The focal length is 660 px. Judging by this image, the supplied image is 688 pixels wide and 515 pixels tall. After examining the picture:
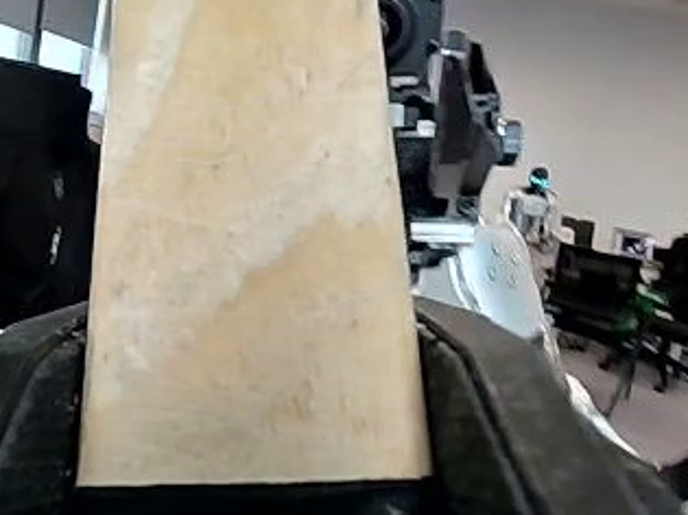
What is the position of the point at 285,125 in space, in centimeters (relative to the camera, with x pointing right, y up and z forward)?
(-0.7, 1.5, 7.8)

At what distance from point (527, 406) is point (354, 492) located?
0.02m

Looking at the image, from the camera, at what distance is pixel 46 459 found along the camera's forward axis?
60 mm

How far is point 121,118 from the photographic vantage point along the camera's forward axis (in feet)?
0.25

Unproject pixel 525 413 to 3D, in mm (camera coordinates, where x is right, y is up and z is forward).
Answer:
(16, -14, 63)

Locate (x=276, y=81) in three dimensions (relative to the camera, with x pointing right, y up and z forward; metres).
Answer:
(-0.008, 0.021, 0.079)

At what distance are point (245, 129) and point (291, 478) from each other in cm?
3.9

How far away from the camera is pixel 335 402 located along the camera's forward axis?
0.07 metres

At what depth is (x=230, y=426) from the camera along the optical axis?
0.222 feet

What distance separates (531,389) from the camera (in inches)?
2.64

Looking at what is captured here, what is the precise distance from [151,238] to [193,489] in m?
0.03

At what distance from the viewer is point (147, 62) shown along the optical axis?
0.08 m

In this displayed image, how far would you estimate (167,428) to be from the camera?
0.220ft

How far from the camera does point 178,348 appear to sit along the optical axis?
0.228ft

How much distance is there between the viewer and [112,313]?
0.07m

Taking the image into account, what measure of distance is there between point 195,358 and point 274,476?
0.01 m
